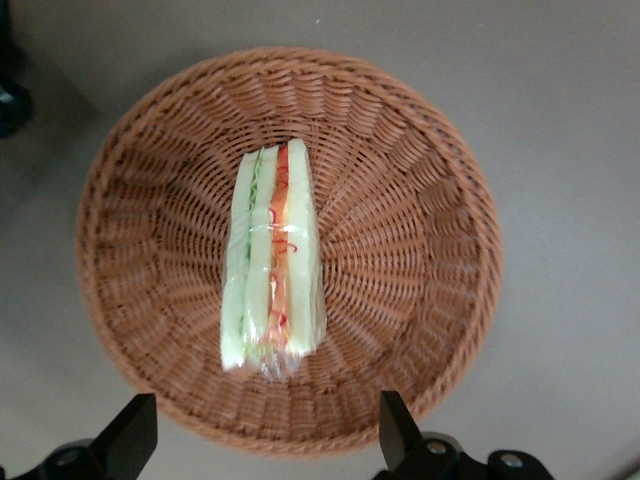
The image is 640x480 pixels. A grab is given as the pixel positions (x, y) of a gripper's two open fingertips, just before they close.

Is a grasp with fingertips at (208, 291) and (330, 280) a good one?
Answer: Yes

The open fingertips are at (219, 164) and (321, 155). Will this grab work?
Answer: No

